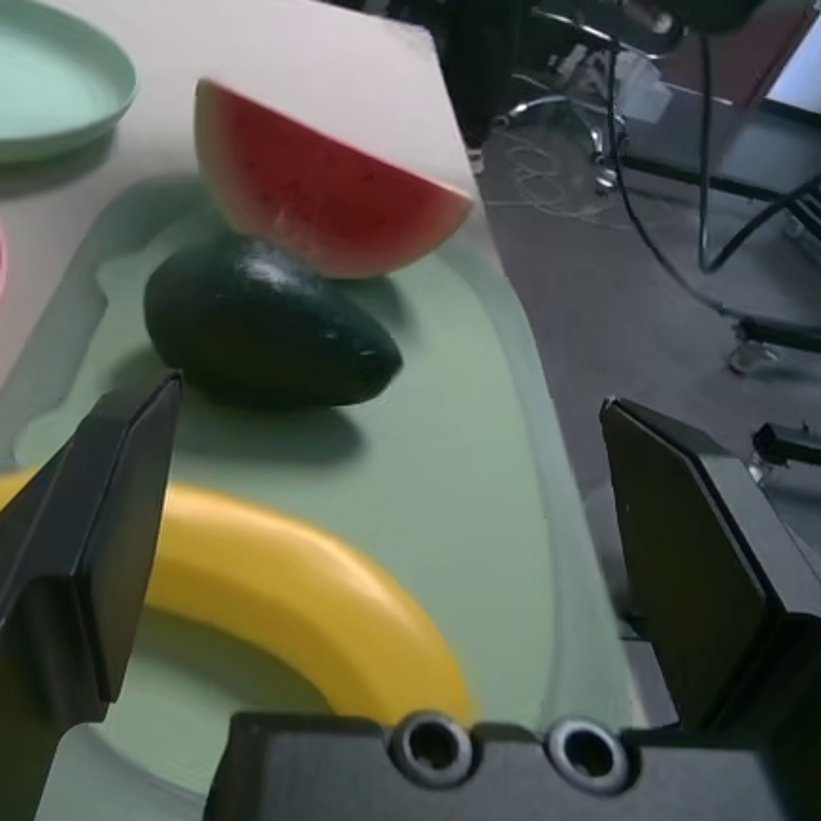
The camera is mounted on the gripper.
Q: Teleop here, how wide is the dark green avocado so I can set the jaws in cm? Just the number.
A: 5.6
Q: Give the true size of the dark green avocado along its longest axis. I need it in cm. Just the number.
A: 8.1
